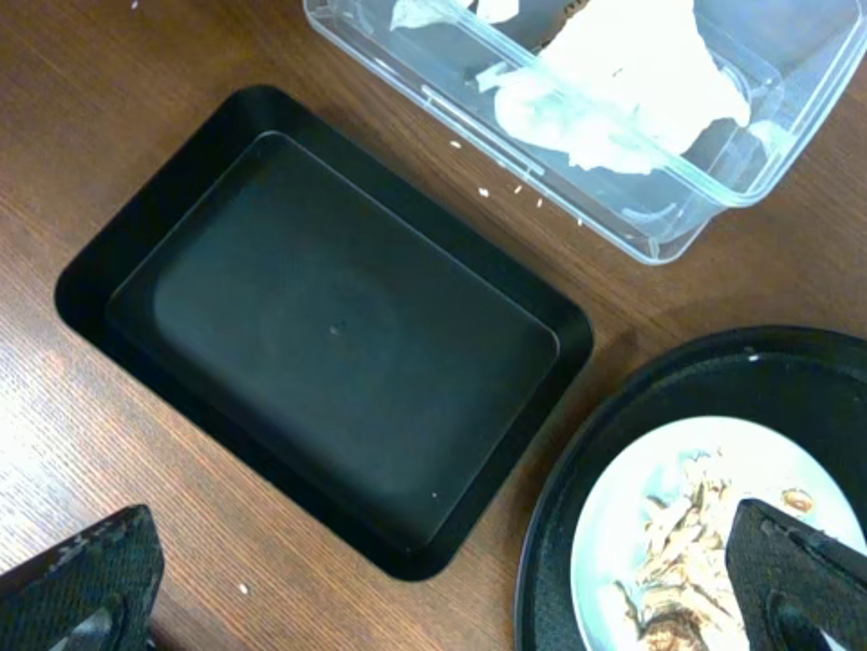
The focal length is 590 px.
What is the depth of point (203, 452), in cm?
35.3
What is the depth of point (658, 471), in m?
0.37
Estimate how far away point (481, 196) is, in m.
0.41
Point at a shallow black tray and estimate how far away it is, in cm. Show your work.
Pixel: (358, 344)
Opposite edges: (149, 184), (513, 463)
Size in the image = √((513 - 149)² + (463 - 184)²) = 459 px
Actual size ≈ 27.8 cm
Depth = focal length × actual size / size in the image = 590 × 27.8 / 459 = 35.7 cm
